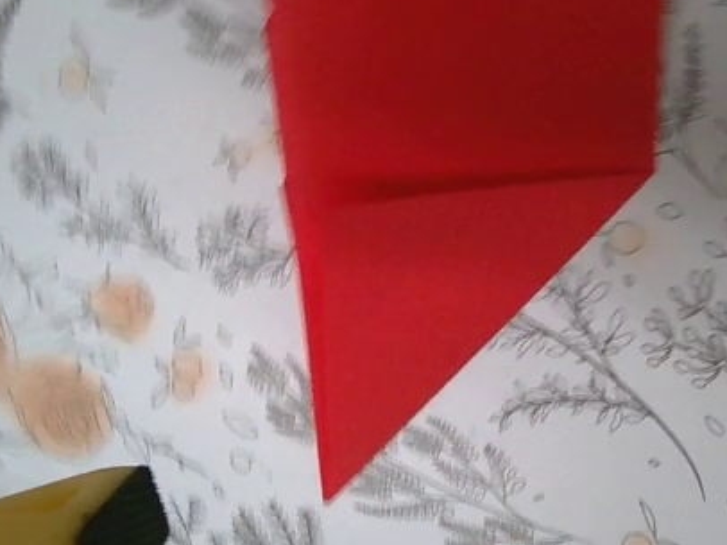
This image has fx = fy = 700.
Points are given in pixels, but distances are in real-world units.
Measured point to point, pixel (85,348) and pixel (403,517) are 4.2 inches apart.
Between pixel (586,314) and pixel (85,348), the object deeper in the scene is pixel (85,348).
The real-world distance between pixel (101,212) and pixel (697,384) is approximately 6.9 inches.
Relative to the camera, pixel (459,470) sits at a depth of 8.0 inches.
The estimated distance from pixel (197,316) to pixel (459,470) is 3.5 inches.
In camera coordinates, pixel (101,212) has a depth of 8.3 inches.
